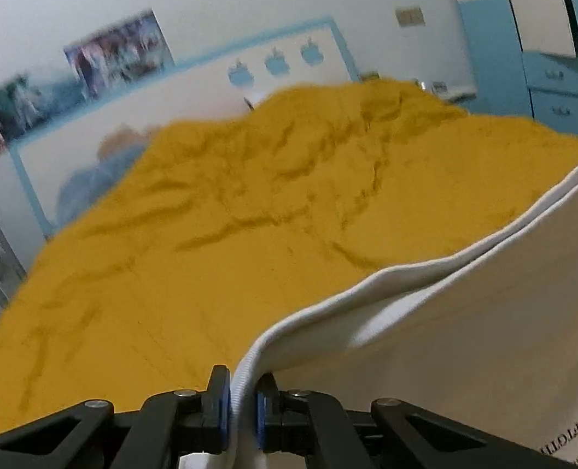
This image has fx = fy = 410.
Less than 3.7 metres from the camera: is that where pixel 437,4 is?
Yes.
Order pixel 391,60 and pixel 8,198 by distance to the camera: which is closest?
Pixel 8,198.
Pixel 165,375 vs pixel 477,69: is the first one nearer the camera?
Yes.
From the camera's point of view, is pixel 17,237 or pixel 395,239 farther away?
Pixel 17,237.
Can you estimate how far pixel 165,375 is from pixel 437,4 in meters?
2.32 metres.
Straight-line distance, pixel 477,69 to pixel 8,198 in meters?
2.58 metres.
